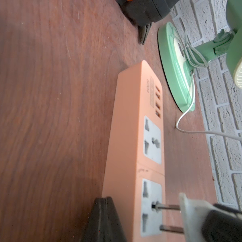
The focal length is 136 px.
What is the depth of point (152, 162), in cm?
11.0
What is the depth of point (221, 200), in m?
0.570
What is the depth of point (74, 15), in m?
0.116
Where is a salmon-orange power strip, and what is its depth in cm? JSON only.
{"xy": [131, 125], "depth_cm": 11.1}
